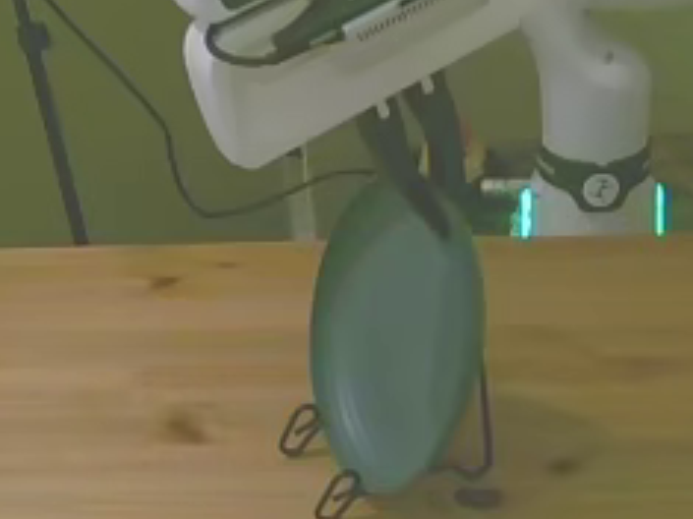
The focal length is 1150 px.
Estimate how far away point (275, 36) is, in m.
0.571
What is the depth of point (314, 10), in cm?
57.1
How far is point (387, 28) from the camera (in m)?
0.592
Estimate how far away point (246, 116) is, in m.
0.579
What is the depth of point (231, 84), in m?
0.566
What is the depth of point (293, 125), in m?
0.592
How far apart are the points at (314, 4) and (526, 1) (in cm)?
12.2
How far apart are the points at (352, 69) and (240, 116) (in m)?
0.064
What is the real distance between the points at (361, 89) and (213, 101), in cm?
7.9
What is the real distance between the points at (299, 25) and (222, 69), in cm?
4.7
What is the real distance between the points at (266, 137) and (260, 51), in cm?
4.3
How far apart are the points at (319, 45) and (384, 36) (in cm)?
3.6
